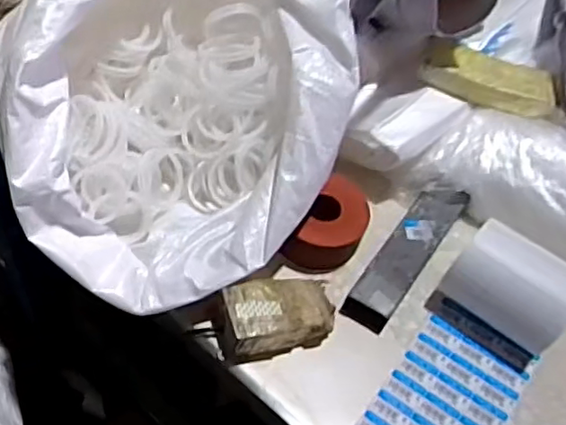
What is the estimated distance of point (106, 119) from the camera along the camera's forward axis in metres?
0.605

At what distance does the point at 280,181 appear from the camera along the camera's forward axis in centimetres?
59.6

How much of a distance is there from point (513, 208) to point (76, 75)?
48.7 centimetres

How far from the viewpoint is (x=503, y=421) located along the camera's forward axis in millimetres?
592

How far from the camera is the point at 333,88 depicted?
0.606 metres

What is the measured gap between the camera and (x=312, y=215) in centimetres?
65.9

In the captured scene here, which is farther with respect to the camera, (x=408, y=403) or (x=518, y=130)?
(x=518, y=130)

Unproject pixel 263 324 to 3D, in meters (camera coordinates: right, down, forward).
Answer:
(-0.018, 0.105, 0.569)

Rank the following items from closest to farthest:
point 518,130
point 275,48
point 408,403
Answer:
point 408,403
point 275,48
point 518,130

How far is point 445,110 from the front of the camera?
74.3cm

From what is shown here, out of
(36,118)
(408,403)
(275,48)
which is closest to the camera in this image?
(36,118)

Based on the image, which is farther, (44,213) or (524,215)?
(524,215)

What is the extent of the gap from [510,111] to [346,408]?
1.304 feet

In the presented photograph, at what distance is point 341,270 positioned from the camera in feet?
2.234

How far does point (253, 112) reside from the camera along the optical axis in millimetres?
657

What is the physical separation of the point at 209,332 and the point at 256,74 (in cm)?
26.8

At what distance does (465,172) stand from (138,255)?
37.0 cm

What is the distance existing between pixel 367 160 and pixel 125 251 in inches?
11.65

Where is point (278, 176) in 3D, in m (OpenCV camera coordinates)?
(-0.006, -0.034, 0.599)

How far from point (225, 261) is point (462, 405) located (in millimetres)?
262

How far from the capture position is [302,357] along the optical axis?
60.4cm

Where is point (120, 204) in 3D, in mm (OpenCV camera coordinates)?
(-168, -9, 621)
